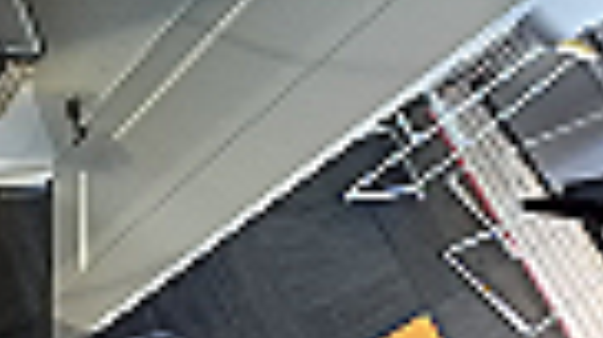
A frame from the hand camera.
Which is at a greater distance from the camera, the spot at <149, 301> or the white wardrobe door near <374, 43>?
Answer: the spot at <149, 301>
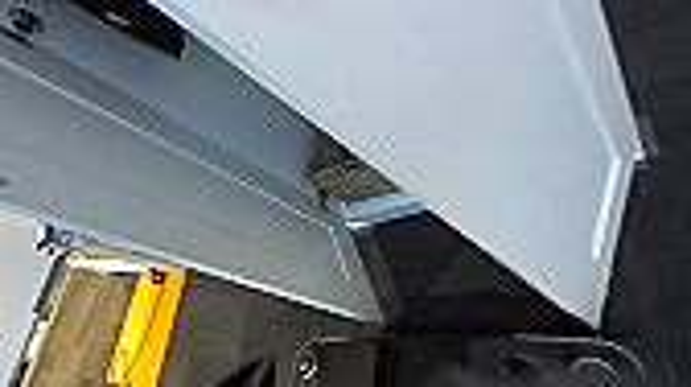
Which is at a greater distance from the camera, the white door panel near <462, 125> or the spot at <586, 224>?
Answer: the spot at <586, 224>
